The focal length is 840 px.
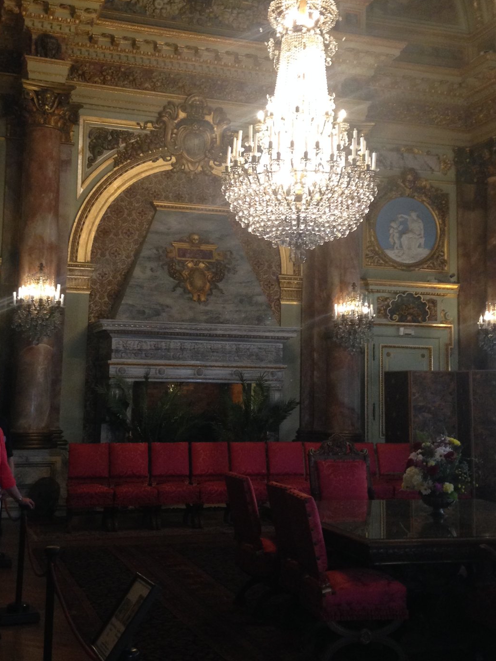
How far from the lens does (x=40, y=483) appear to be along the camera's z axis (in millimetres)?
9447

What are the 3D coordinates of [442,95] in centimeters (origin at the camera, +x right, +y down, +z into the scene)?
(279, -338, 1180)

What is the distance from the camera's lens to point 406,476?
18.2ft

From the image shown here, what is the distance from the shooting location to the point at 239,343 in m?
10.4

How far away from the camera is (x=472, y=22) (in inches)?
460

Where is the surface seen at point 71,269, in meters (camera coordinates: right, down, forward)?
(-2.17, -0.75, 10.30)

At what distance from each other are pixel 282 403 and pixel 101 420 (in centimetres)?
226

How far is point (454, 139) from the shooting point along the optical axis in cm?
1199

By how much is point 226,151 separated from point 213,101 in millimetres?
675

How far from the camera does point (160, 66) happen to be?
10643 millimetres

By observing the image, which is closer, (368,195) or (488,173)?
(368,195)

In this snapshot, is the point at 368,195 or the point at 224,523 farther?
the point at 224,523

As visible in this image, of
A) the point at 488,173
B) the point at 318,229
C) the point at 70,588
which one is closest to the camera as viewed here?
the point at 70,588

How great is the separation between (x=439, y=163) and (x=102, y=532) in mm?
6990

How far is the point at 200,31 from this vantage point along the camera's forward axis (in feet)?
34.8

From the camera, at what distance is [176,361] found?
10134 millimetres

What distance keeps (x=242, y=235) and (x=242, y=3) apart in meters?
3.10

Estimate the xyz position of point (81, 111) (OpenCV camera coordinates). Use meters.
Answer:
(-2.11, -2.77, 10.43)

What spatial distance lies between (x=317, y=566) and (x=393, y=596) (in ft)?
1.46

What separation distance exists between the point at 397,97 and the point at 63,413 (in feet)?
20.6

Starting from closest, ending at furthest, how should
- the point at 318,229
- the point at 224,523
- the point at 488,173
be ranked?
the point at 318,229, the point at 224,523, the point at 488,173

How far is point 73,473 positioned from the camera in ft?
29.3

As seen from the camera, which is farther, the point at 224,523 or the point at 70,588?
the point at 224,523
